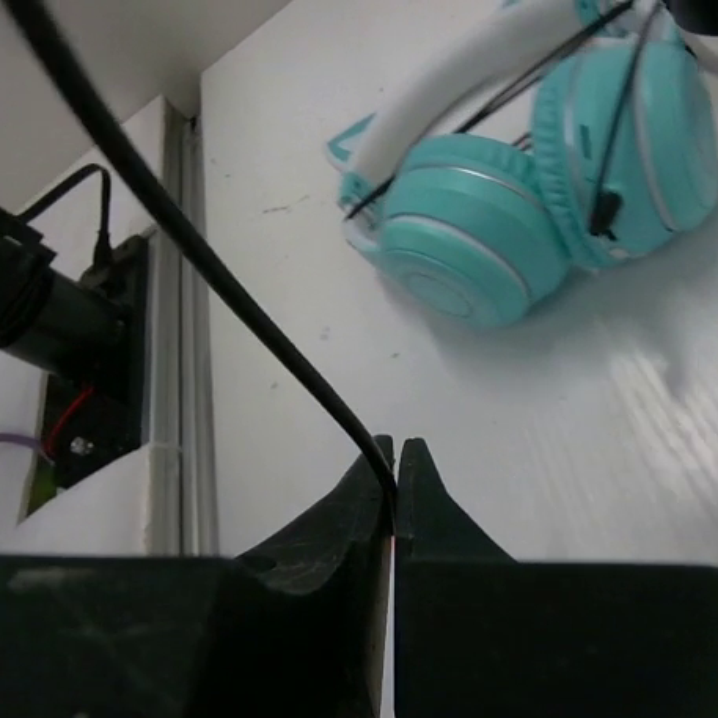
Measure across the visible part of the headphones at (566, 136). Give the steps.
Physical size ~ 15.9 cm
Endpoints: (354, 244), (698, 70)
Size in the image = sqrt((698 - 354)**2 + (244 - 70)**2) = 386 px
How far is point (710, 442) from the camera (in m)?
0.216
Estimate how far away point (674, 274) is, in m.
0.251
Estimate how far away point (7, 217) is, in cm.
34.4
